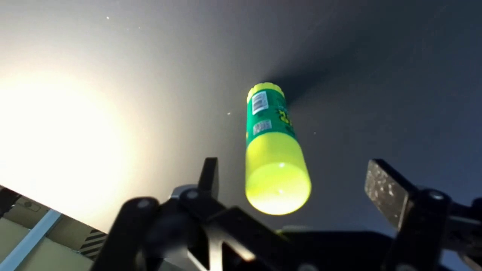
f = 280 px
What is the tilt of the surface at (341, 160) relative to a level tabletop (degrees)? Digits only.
0

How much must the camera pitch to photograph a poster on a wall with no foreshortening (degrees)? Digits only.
62

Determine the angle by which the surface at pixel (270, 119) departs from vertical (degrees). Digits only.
1

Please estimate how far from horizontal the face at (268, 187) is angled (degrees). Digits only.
11

